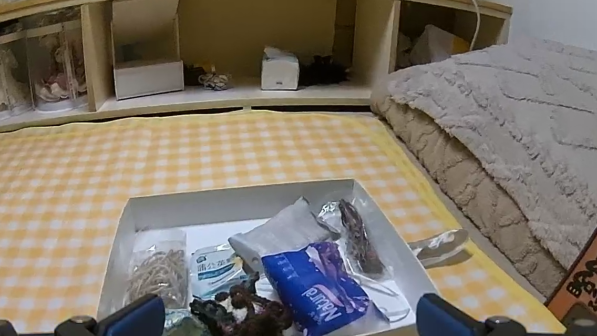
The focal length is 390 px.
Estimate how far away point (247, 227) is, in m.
0.520
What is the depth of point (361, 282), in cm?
42.3
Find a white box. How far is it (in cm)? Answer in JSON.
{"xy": [137, 78], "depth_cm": 85.8}
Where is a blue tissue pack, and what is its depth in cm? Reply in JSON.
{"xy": [325, 298], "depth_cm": 31.8}
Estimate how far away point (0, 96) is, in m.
0.767
